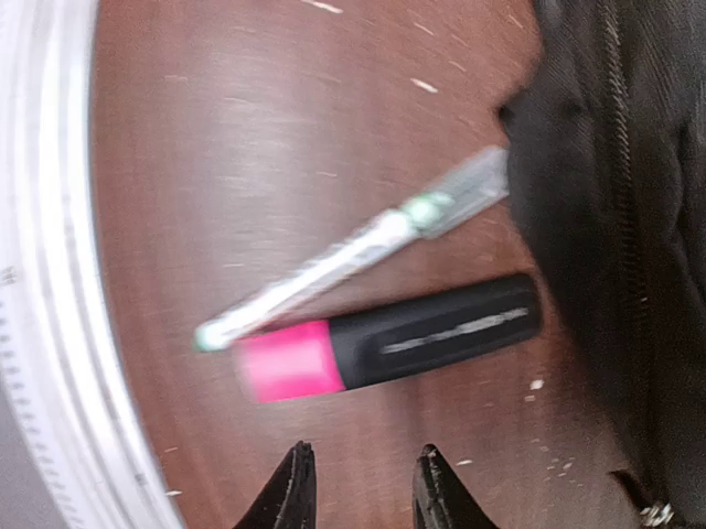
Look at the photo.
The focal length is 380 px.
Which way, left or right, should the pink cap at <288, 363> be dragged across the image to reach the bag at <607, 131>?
Right.
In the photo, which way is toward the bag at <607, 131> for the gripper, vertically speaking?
Up.
